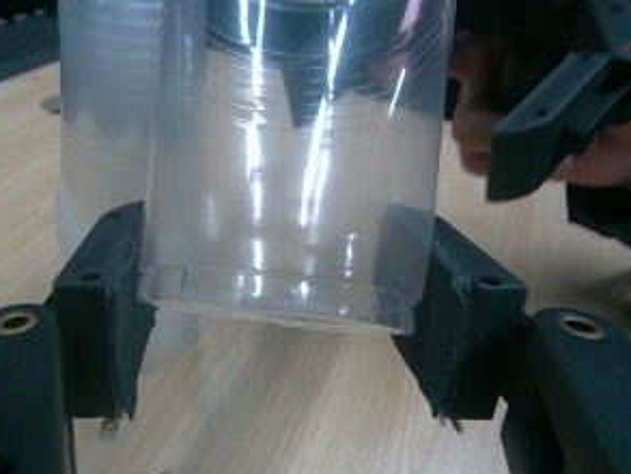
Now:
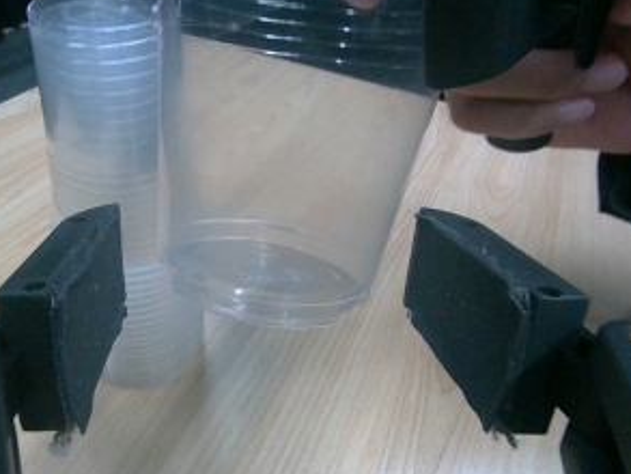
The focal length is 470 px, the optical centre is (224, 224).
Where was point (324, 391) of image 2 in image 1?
[319, 380]
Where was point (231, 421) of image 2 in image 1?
[228, 408]
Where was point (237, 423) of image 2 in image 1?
[234, 410]
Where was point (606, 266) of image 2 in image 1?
[575, 269]
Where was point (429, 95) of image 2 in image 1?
moved
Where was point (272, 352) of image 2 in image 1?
[266, 341]
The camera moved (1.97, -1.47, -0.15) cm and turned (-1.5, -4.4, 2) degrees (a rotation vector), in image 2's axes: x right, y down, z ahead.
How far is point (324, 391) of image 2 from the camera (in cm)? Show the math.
Same point in image 1: (319, 380)
Lens distortion: small
Corrected for the turn = (319, 380) rotated by (1.5, 4.4, -2) degrees = (362, 365)
Disparity in x = 362 − 324 = 38 px
Pixels from centre = 362 − 224 = 138 px
Depth = (focal length × move right − pixels from centre × move ahead) / disparity = (470 × 1.97 − 138 × (-0.15)) / 38 = (925.9 − (-20.7)) / 38 = 946.6 / 38 = 24.9 cm
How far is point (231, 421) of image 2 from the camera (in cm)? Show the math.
Same point in image 1: (228, 408)
Lens distortion: small
Corrected for the turn = (228, 408) rotated by (1.5, 4.4, -2) degrees = (270, 394)
Disparity in x = 270 − 231 = 39 px
Pixels from centre = 270 − 224 = 46 px
Depth = (focal length × move right − pixels from centre × move ahead) / disparity = (470 × 1.97 − 46 × (-0.15)) / 39 = (925.9 − (-6.9)) / 39 = 932.8 / 39 = 23.9 cm
